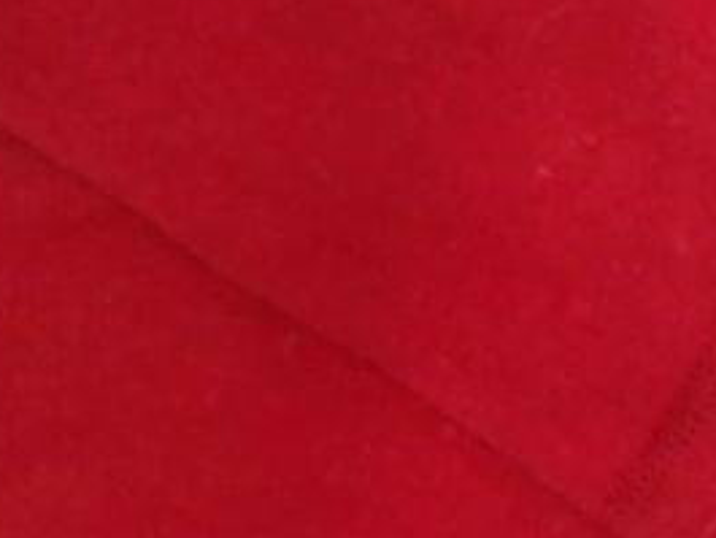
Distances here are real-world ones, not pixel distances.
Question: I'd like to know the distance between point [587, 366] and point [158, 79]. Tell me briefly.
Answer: The straight-line distance between point [587, 366] and point [158, 79] is 107 mm.

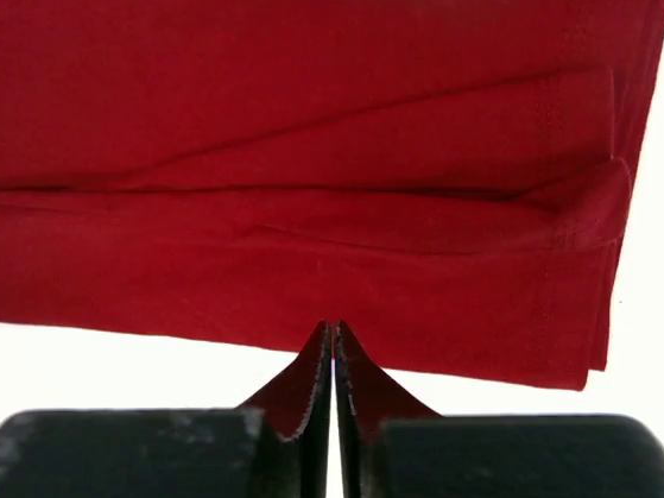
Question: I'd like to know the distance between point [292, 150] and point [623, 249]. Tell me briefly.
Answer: The straight-line distance between point [292, 150] and point [623, 249] is 147 mm.

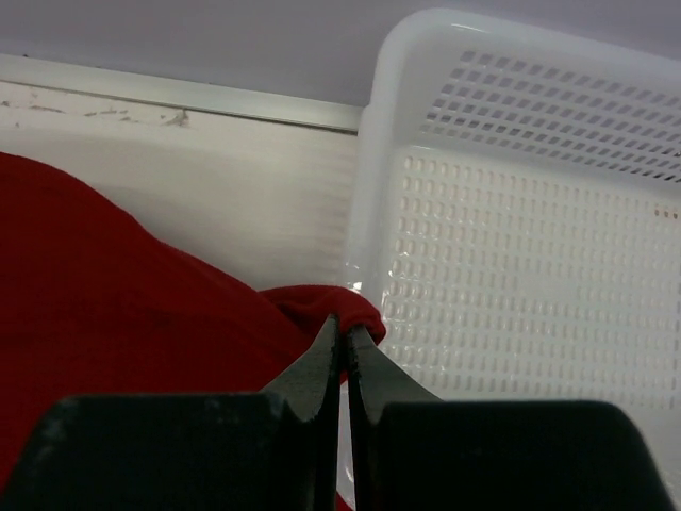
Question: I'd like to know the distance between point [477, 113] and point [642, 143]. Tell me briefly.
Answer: The straight-line distance between point [477, 113] and point [642, 143] is 125 mm.

